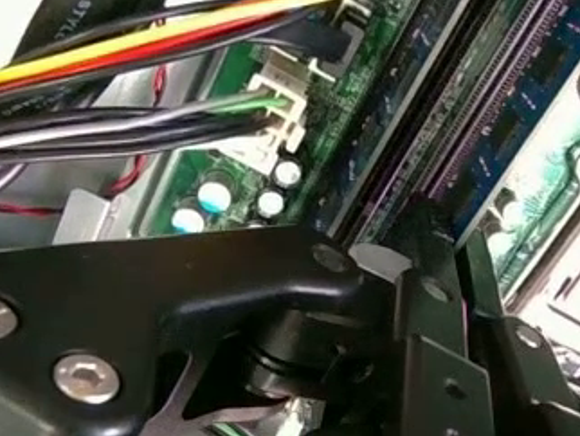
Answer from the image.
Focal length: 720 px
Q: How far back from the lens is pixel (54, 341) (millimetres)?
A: ~79 mm
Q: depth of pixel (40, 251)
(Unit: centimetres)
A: ~9.2 cm
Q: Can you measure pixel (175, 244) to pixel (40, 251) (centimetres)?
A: ~1.9 cm
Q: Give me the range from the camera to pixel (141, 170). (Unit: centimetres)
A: ~19.1 cm
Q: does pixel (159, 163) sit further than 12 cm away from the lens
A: Yes
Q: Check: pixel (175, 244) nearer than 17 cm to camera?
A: Yes
